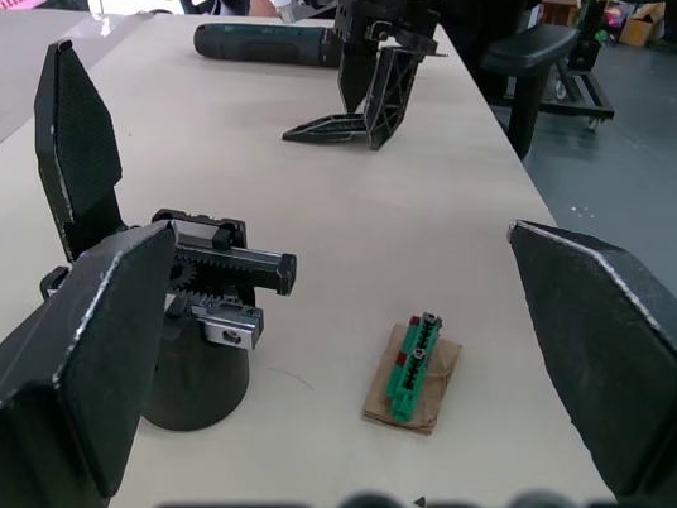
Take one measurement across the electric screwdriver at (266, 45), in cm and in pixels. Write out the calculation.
Physical size ≈ 3.7 cm
Edges: (265, 62), (268, 25)
Apparent size = √((268 − 265)² + (62 − 25)²) = 37 px
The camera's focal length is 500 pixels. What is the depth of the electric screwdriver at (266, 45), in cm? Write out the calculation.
Distance = focal length × physical size / apparent size = 500 × 3.7 / 37 = 50.0 cm
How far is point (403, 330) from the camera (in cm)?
23.5
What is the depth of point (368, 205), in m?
0.326
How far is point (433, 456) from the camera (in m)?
0.189
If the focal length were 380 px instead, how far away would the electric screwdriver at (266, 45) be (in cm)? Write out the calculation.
Distance = focal length × physical size / apparent size = 380 × 3.7 / 37 = 38.0 cm
